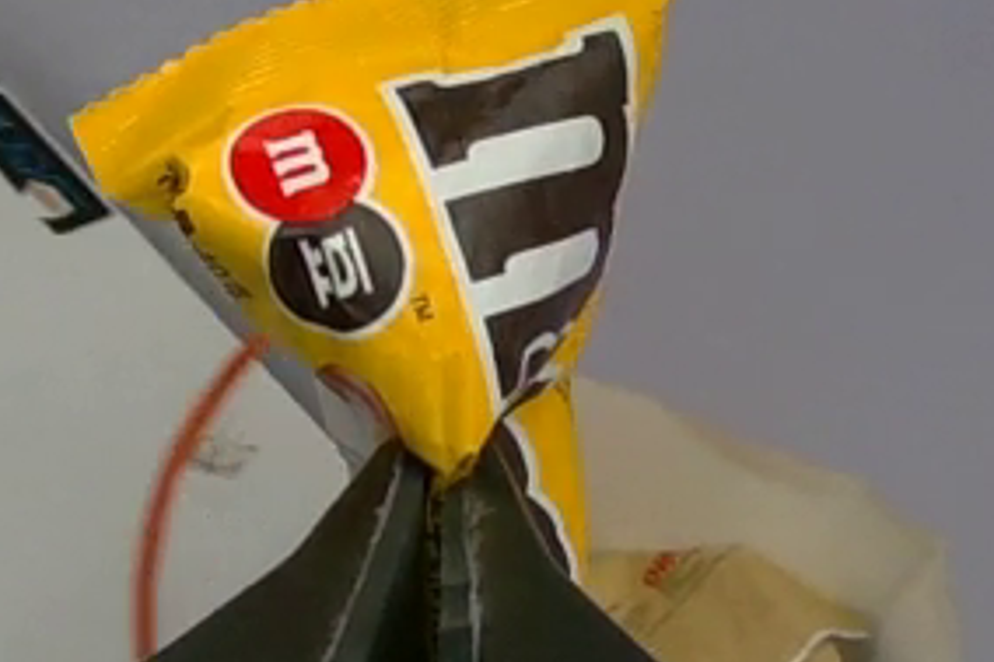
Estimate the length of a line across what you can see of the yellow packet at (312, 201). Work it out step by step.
Real size ≈ 5.2 cm
Edges: (89, 166), (612, 248)
Size in the image = √((612 − 89)² + (248 − 166)²) = 529 px
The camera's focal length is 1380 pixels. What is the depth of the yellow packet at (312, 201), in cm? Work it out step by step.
Distance = focal length × real size / size in the image = 1380 × 5.2 / 529 = 13.6 cm
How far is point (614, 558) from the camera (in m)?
0.372
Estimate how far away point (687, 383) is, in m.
0.500
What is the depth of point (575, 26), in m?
0.141
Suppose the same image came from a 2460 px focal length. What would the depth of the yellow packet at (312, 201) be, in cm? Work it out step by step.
Distance = focal length × real size / size in the image = 2460 × 5.2 / 529 = 24.2 cm
